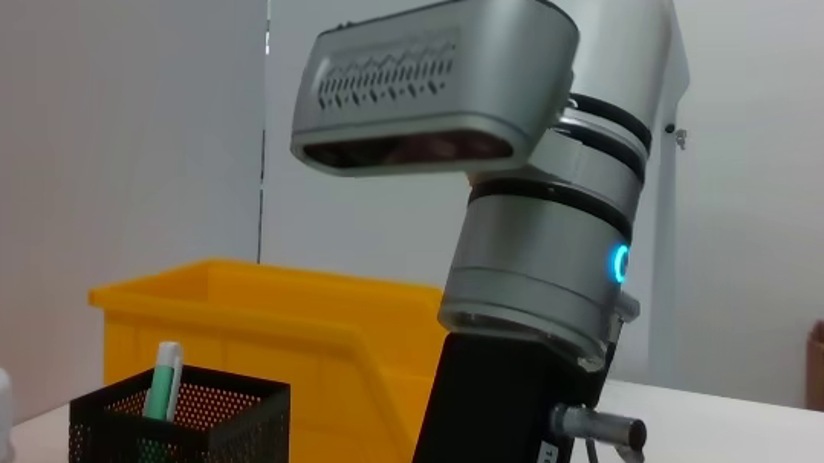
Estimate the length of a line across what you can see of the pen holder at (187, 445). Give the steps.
Physical size ≈ 9.6 cm
Edges: (69, 443), (288, 443)
Size in pixels = 288 - 69 = 219 px
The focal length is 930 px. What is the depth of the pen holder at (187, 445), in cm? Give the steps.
Distance from the camera = focal length × physical size / size in pixels = 930 × 9.6 / 219 = 40.8 cm
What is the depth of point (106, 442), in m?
0.392
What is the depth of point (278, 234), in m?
0.997
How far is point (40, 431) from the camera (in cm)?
66.6
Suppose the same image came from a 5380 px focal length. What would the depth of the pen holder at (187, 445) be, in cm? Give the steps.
Distance from the camera = focal length × physical size / size in pixels = 5380 × 9.6 / 219 = 235.8 cm
